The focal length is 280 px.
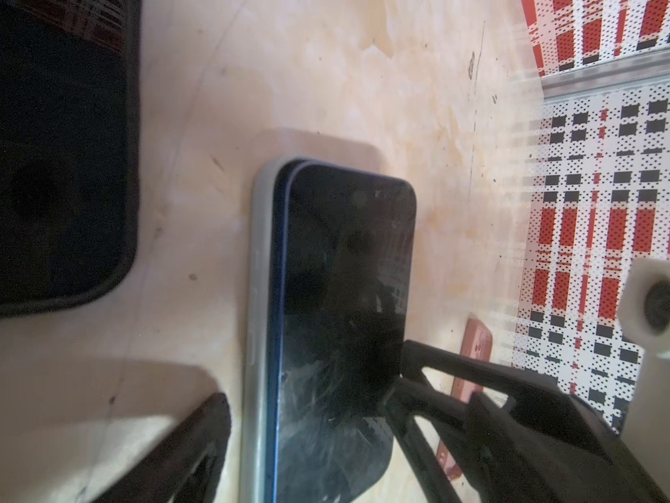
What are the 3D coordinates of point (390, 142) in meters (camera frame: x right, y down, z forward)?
(0.032, -0.058, 0.158)

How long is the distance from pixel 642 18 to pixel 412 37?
0.502m

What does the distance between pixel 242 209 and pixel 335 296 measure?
0.155 ft

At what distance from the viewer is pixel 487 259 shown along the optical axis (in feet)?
1.083

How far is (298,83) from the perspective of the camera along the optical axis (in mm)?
109

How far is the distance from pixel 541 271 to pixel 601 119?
27.9 cm

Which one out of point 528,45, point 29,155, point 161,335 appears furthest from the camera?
point 528,45

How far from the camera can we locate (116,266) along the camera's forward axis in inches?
2.65

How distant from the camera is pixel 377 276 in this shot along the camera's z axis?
0.434 feet

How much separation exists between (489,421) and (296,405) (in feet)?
0.215

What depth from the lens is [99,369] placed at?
0.074 meters

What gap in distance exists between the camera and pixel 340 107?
12.6 centimetres

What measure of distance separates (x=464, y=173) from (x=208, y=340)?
237 millimetres

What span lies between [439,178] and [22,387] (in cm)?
22.0

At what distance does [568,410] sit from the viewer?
124mm

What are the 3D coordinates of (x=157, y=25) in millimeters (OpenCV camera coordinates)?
(-46, -55, 75)

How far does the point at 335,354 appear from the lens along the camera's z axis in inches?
4.67

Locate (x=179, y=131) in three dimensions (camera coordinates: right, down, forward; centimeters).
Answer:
(-4.4, -3.2, 8.2)

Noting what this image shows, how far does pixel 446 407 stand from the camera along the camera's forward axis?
108 millimetres

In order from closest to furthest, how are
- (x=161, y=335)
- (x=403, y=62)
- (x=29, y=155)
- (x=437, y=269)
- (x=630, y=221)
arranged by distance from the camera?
(x=29, y=155)
(x=161, y=335)
(x=403, y=62)
(x=437, y=269)
(x=630, y=221)

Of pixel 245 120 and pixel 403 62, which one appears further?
pixel 403 62

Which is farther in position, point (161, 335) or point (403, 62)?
point (403, 62)

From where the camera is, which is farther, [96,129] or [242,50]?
[242,50]
